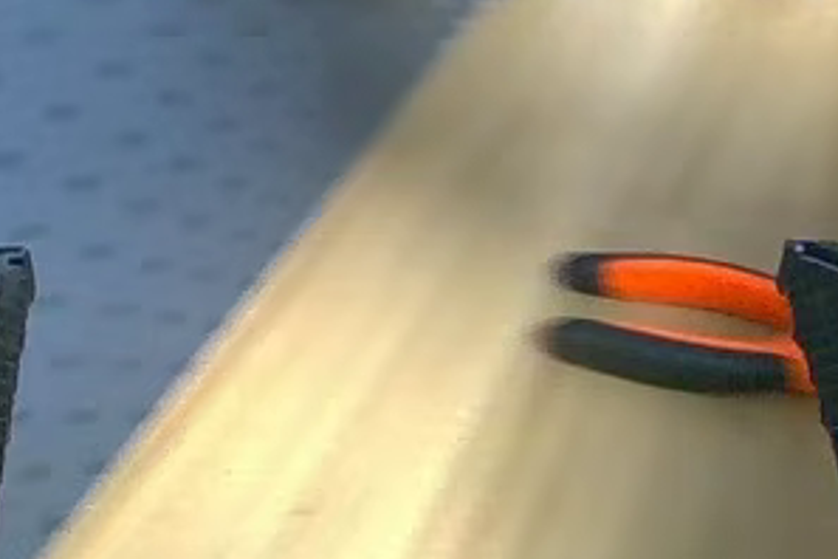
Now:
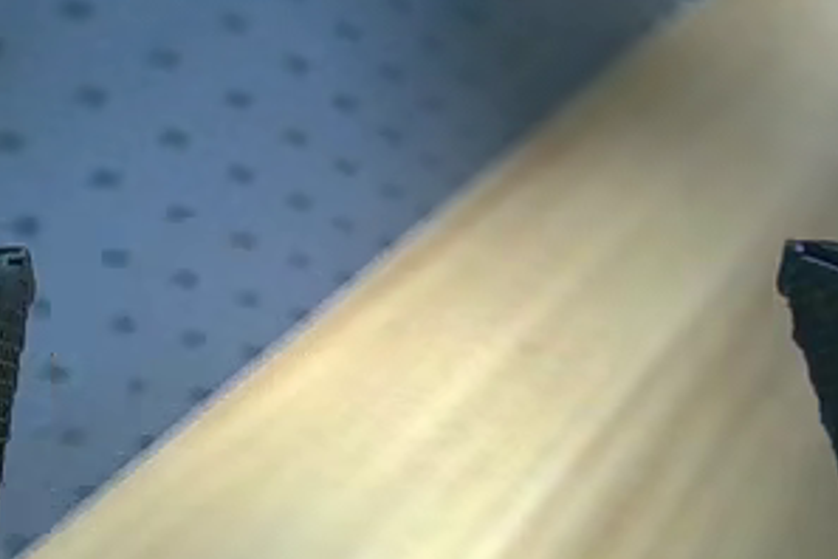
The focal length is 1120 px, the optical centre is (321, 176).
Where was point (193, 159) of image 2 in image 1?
out of view
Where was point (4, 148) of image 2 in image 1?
out of view
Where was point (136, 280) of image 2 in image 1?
out of view
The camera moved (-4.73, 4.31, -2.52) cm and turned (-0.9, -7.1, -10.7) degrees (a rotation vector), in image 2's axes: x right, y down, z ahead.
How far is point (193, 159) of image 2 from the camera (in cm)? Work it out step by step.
Same point in image 1: out of view, so can't triangulate
Depth ≈ 28.8 cm
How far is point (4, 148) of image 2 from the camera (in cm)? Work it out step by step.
Same point in image 1: out of view, so can't triangulate
Depth ≈ 23.7 cm
